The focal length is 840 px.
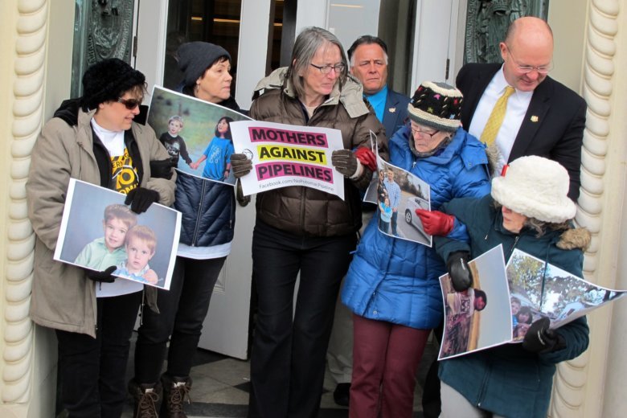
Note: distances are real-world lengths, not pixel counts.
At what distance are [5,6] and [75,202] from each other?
94 cm

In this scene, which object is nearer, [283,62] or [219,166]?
[219,166]

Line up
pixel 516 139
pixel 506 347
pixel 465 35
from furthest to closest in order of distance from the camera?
pixel 465 35
pixel 516 139
pixel 506 347

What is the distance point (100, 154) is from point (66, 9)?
0.82 m

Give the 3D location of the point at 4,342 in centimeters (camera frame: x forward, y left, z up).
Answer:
(366, 135, -59)

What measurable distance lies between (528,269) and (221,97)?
1.77 metres

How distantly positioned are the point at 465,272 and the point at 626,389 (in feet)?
4.06

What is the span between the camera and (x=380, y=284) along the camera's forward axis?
3.59 meters

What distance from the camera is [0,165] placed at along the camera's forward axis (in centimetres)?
356

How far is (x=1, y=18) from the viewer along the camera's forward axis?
140 inches

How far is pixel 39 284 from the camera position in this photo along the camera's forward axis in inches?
141

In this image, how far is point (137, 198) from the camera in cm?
350

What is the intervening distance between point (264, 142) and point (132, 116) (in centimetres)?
60

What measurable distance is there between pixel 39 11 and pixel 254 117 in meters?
1.07

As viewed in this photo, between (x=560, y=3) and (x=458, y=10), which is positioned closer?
(x=560, y=3)

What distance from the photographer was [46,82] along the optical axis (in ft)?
12.1

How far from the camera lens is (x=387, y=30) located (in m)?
5.29

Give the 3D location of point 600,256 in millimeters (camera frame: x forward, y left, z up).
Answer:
(3908, -1340, -224)

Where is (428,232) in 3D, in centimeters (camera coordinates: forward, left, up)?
(331, -46, -9)

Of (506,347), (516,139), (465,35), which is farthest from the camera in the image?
(465,35)

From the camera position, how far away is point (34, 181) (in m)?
3.46

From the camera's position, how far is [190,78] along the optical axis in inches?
155

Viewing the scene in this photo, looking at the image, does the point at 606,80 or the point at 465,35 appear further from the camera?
the point at 465,35
